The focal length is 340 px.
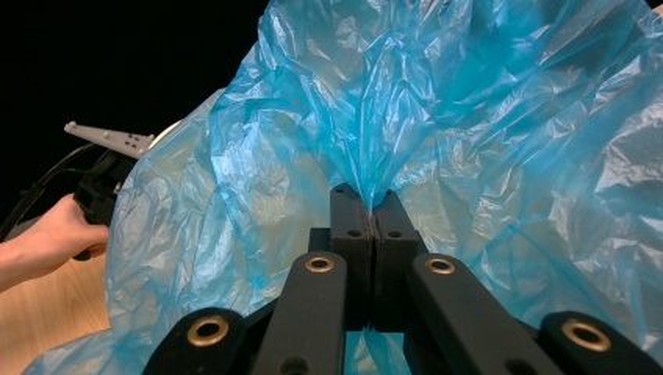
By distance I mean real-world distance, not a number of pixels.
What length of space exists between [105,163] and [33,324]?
239 mm

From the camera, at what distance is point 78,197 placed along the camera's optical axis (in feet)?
1.135

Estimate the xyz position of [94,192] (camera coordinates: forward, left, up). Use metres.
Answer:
(0.347, 0.243, -0.006)

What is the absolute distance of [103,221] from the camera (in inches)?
14.05

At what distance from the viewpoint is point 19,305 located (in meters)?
0.428

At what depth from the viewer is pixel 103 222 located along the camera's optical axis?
358mm

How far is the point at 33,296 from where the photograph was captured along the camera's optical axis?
17.22 inches

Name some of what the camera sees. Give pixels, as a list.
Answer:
- crumpled blue plastic bag [485,117]

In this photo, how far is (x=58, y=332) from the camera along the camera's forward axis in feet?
1.327

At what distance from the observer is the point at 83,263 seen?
1.558 ft

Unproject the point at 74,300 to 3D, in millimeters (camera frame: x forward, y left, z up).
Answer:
(433, 330, -146)

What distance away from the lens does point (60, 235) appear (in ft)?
1.099
